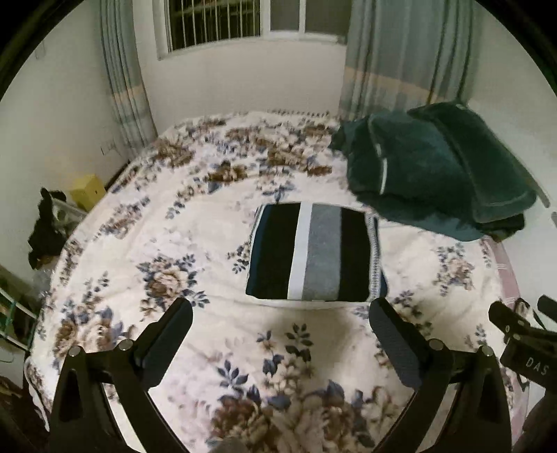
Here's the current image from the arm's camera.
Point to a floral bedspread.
(146, 244)
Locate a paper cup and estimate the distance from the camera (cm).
I can't spot any paper cup.
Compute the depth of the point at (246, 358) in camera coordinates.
The point at (246, 358) appears at a camera distance of 37.1 centimeters.
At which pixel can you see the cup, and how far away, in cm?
The camera can't see the cup from here.
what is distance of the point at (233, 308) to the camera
Seen from the camera, the point at (233, 308) lies at a depth of 43.7 centimeters.
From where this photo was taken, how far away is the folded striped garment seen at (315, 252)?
The depth at the folded striped garment seen at (315, 252) is 42.6 centimeters.
